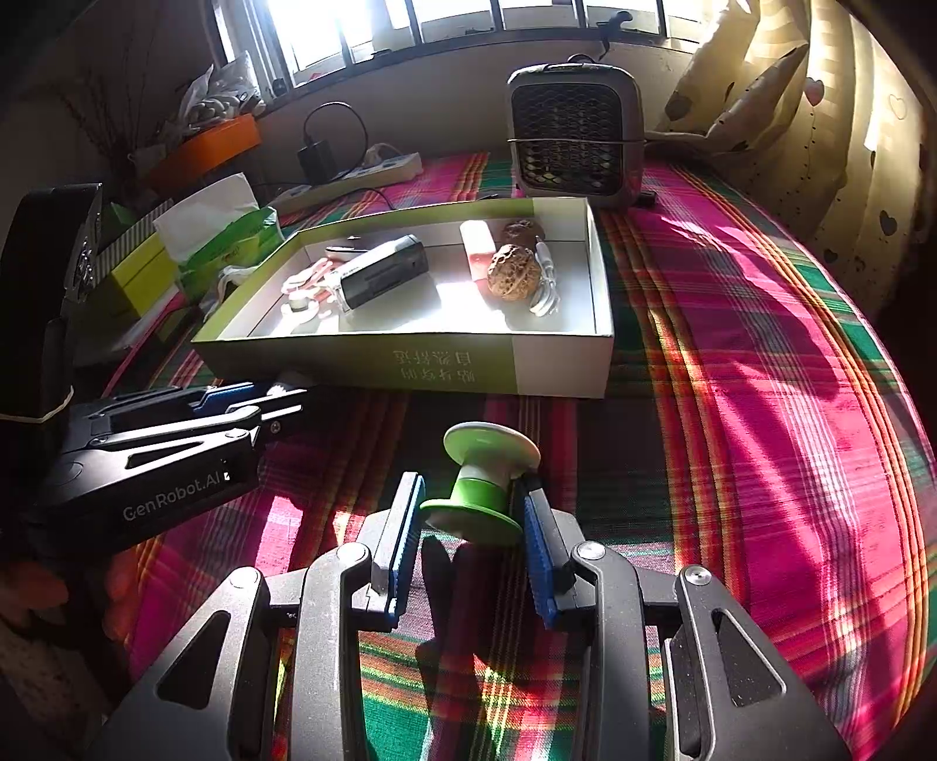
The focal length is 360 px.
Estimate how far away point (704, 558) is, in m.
0.096
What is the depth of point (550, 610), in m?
0.067
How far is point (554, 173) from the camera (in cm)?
26.0
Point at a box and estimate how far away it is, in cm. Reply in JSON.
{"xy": [431, 334], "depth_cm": 13.9}
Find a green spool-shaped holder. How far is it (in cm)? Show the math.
Position in the image: (492, 455)
Endpoints: (466, 540), (495, 424)
Apparent size = √((495 − 466)² + (540 − 424)²) = 120 px
Actual size ≈ 3.8 cm
Distance from the camera = focal length × actual size / apparent size = 360 × 3.8 / 120 = 11.4 cm
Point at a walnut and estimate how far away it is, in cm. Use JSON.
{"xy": [512, 273], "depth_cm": 18.3}
